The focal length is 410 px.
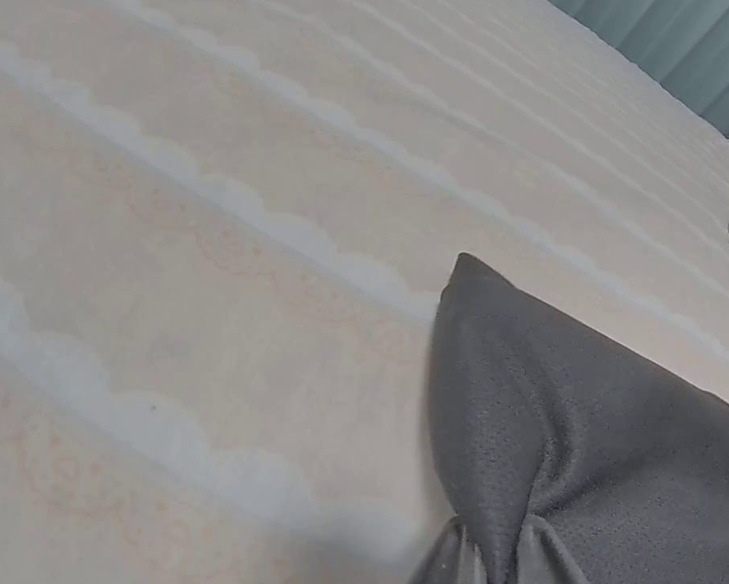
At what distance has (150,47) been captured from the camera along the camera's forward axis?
182mm

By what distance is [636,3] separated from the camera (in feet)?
3.38

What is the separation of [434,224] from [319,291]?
0.06 m

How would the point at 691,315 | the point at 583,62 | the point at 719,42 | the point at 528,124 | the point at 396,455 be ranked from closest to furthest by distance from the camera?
the point at 396,455
the point at 691,315
the point at 528,124
the point at 583,62
the point at 719,42

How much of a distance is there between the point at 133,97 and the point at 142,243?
7.8 centimetres

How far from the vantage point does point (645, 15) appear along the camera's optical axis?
1040 mm

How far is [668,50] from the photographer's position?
1.07 m

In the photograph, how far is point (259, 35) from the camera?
21.8 centimetres

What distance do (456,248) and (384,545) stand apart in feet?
0.37

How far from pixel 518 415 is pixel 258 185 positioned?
118 mm

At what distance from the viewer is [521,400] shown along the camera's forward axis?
0.368ft

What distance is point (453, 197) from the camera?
18.5 cm

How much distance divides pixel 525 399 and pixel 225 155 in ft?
0.45

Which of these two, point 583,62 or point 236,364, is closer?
point 236,364

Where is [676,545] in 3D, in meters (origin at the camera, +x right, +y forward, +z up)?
(0.100, 0.099, -0.088)

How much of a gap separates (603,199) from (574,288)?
0.11 metres

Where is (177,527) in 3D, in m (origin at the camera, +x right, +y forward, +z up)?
(-0.043, 0.083, -0.049)

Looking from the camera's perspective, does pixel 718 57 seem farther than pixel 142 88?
Yes

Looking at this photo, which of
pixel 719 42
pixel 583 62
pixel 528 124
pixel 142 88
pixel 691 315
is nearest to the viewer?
pixel 142 88

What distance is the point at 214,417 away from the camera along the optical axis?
0.334ft

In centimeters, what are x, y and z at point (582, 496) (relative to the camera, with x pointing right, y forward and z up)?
(6.2, 10.3, -6.2)

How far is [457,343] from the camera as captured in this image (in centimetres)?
12.4

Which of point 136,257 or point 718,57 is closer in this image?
point 136,257
